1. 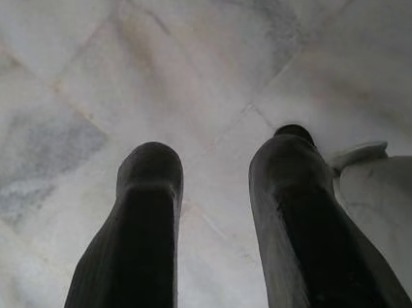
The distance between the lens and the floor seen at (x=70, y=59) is 24.6 in.
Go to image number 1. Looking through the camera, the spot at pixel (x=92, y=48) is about 24.4 in away.
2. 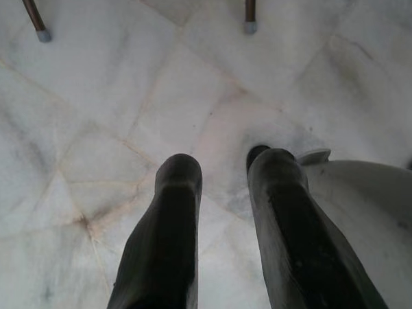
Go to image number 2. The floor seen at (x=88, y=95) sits 24.0 in from the camera.
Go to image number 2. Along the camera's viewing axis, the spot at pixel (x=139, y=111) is 23.8 in out.
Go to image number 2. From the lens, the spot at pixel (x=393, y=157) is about 22.6 in away.
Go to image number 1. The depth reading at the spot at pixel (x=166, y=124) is 24.5 in.
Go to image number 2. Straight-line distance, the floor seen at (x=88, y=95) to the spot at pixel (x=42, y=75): 4.4 in.
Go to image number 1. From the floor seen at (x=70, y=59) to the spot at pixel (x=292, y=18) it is 13.8 in.
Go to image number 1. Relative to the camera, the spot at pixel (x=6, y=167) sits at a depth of 25.9 in.
